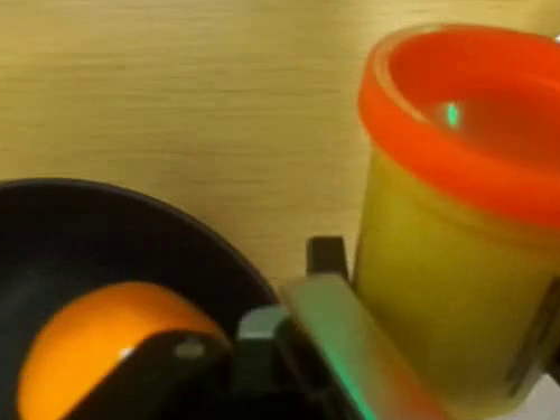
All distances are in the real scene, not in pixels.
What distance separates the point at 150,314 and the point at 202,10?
12.3 centimetres

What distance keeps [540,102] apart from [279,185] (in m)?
0.203

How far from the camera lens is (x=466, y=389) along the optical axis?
0.441ft

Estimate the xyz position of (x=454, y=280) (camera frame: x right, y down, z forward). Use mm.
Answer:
(25, 10, 117)

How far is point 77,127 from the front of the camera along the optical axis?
325 millimetres

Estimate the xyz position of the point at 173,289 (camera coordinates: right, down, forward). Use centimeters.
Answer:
(-4.0, 3.0, 31.1)

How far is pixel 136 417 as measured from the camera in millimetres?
99

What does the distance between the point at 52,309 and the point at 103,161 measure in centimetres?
6.0

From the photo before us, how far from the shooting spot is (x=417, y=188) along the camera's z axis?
0.110 m

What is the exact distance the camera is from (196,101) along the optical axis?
1.073ft

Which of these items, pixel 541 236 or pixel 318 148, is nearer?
pixel 541 236

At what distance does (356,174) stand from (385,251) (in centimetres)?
21.0

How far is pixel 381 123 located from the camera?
11.2 cm

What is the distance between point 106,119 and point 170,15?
0.049m

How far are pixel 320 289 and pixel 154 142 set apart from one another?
21.3cm

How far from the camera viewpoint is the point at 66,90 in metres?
0.324

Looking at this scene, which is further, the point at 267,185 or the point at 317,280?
the point at 267,185

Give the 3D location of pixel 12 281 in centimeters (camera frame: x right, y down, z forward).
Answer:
(-10.0, 2.7, 30.9)

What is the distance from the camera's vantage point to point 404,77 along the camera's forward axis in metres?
0.125

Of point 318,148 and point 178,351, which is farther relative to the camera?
point 318,148

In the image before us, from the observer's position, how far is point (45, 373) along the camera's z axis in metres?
0.277
